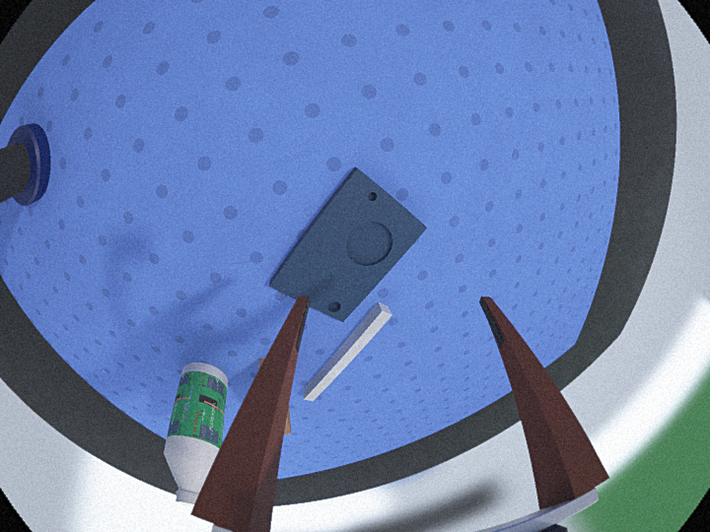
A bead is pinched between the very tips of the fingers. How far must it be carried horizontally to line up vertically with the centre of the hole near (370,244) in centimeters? approx. 2.0 cm
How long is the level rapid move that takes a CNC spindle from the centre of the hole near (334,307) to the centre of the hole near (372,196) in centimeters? approx. 11.9 cm
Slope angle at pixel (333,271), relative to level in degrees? approx. 0 deg
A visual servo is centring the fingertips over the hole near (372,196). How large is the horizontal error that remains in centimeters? approx. 3.3 cm
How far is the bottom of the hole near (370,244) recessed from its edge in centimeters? approx. 0.4 cm
